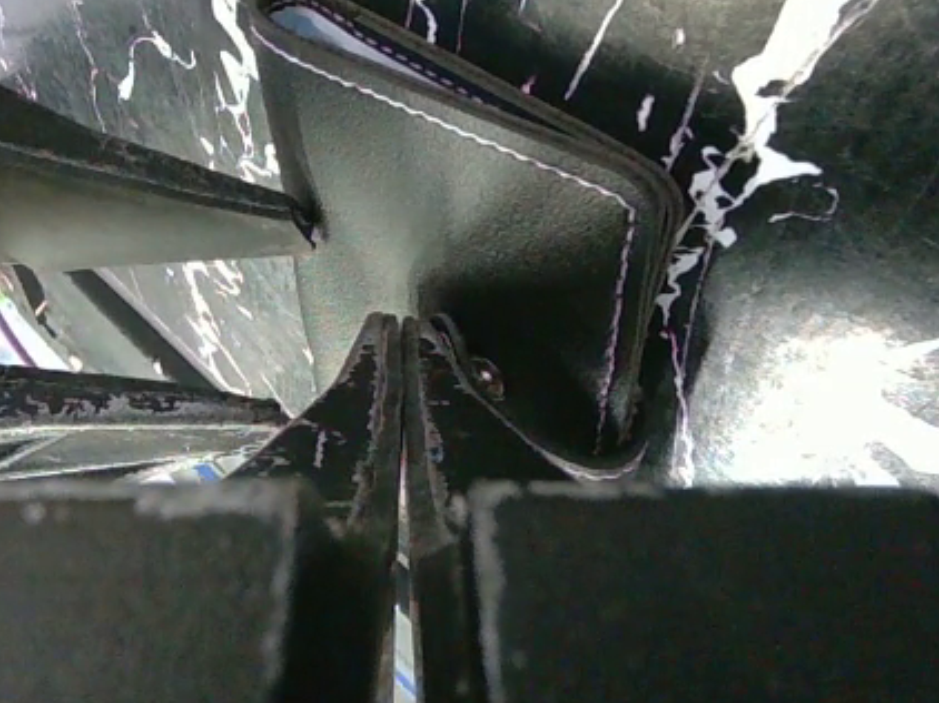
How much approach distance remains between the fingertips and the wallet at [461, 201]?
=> Approximately 0.5 cm.
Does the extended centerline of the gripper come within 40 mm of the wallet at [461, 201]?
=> Yes.
